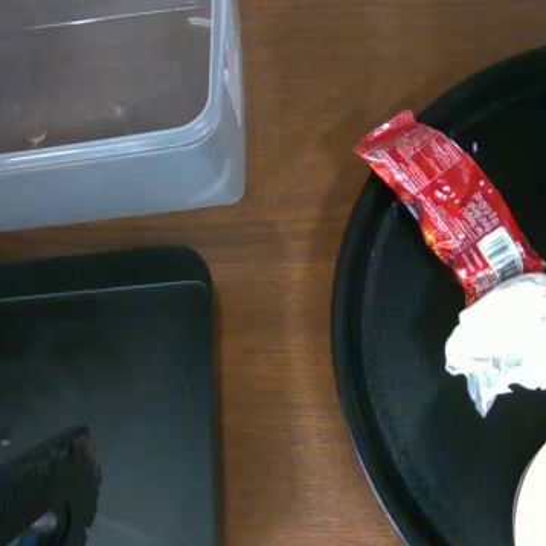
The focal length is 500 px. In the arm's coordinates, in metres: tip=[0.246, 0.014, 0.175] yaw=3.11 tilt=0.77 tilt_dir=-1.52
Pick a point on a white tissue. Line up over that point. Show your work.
White tissue: at (525, 342)
Going straight down, the gripper lands at: (363, 440)
Error right in the picture ≈ 0.082 m
Error up in the picture ≈ 0.048 m
Picture right, in the arm's axes = (cos(yaw), sin(yaw)) = (cos(3.11), sin(3.11)) = (-1.000, 0.032)
Picture up, in the arm's axes = (-sin(yaw), cos(yaw)) = (-0.032, -1.000)
Move = error right × picture right + error up × picture up = 0.082 × (-1.000, 0.032) + 0.048 × (-0.032, -1.000) = (-0.084, -0.045) m
Target = tip + move = (0.246, 0.014) + (-0.084, -0.045) = (0.162, -0.031) m
Length of the move = √((-0.084)² + (-0.045)²) = 0.095 m
Lined up already (within 0.02 m)? 0.095 ≥ 0.02, so no
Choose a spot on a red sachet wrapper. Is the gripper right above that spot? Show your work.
Red sachet wrapper: at (426, 168)
Going straight down, the gripper lands at: (363, 440)
Error right in the picture ≈ 0.036 m
Error up in the picture ≈ 0.144 m
Picture right, in the arm's axes = (cos(yaw), sin(yaw)) = (cos(3.11), sin(3.11)) = (-1.000, 0.032)
Picture up, in the arm's axes = (-sin(yaw), cos(yaw)) = (-0.032, -1.000)
Move = error right × picture right + error up × picture up = 0.036 × (-1.000, 0.032) + 0.144 × (-0.032, -1.000) = (-0.041, -0.143) m
Target = tip + move = (0.246, 0.014) + (-0.041, -0.143) = (0.205, -0.129) m
Length of the move = √((-0.041)² + (-0.143)²) = 0.149 m
Lined up (within 0.02 m)? 0.149 ≥ 0.02, so no
